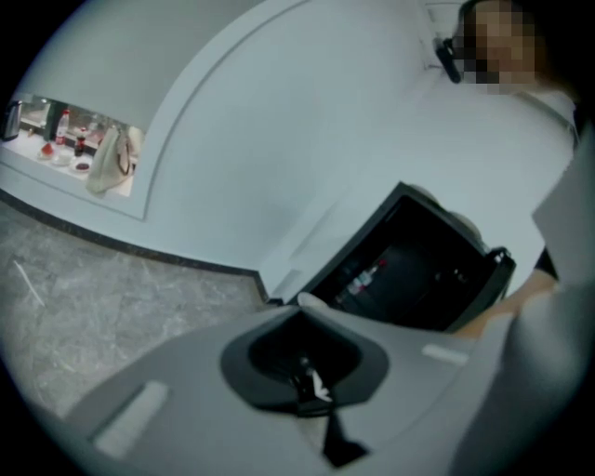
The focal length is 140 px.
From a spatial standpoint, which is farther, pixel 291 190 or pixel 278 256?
pixel 278 256

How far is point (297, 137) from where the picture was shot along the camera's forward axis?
64.3 cm

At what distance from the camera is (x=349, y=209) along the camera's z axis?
0.82 m

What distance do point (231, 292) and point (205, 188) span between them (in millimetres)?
724

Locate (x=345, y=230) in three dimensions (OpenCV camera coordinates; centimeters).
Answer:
(28.1, -4.4, 80.8)

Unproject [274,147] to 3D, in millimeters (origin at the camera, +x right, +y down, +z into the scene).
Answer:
(-118, -456, 632)

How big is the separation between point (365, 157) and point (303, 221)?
0.62 metres

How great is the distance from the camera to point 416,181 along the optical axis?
1.959 ft

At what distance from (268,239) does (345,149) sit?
2.679 ft

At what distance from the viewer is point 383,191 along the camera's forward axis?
709 millimetres

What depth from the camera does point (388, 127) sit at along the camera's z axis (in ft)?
2.42

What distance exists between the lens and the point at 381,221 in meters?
0.39

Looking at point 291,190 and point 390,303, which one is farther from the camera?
point 291,190

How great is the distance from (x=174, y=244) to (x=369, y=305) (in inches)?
43.58

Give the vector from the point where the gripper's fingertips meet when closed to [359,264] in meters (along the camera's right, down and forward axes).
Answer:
(0.241, 0.057, 0.427)

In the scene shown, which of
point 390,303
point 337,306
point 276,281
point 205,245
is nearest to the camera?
point 390,303

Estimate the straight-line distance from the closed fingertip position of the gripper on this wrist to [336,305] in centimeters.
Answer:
65.0

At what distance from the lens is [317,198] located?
96.4cm

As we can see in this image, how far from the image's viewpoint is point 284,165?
717 millimetres

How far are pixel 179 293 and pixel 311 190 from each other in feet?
3.45

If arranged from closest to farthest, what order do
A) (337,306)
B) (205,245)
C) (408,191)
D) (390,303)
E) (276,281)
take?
(408,191) → (390,303) → (337,306) → (205,245) → (276,281)

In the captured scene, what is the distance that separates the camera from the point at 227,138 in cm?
50.8

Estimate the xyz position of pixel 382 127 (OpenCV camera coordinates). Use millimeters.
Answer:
(609, -793, 766)

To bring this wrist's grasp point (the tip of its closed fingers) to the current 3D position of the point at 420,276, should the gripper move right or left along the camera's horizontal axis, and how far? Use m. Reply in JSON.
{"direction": "right", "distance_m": 0.515}

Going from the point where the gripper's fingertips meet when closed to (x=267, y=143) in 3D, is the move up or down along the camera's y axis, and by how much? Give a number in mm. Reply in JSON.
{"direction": "up", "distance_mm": 514}

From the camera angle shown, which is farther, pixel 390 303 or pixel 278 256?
pixel 278 256

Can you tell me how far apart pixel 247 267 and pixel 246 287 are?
0.17 m
